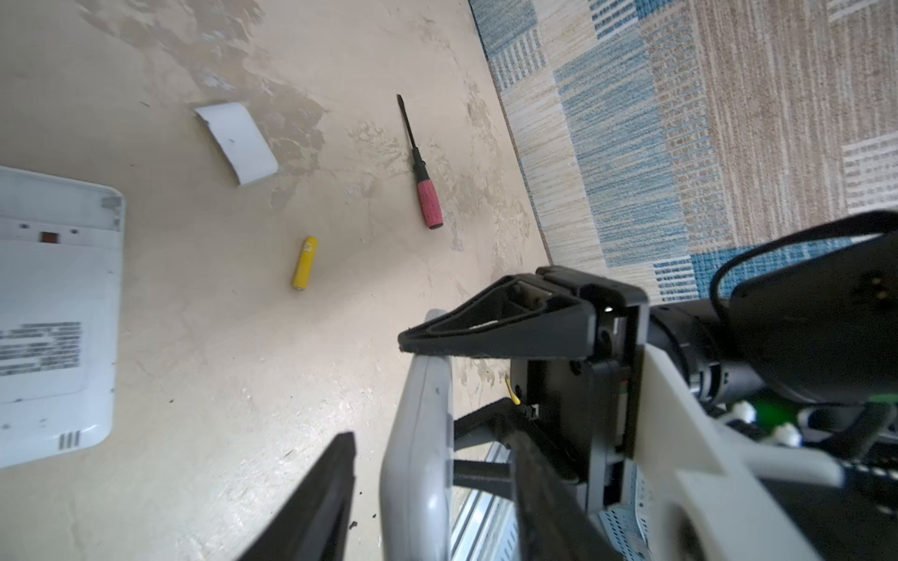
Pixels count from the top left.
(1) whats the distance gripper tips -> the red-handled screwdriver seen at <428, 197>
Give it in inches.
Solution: My estimate: 12.6 inches.
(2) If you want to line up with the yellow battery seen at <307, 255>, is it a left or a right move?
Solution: Left!
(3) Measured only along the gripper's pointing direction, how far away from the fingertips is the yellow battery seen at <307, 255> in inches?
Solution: Close to 7.1 inches.
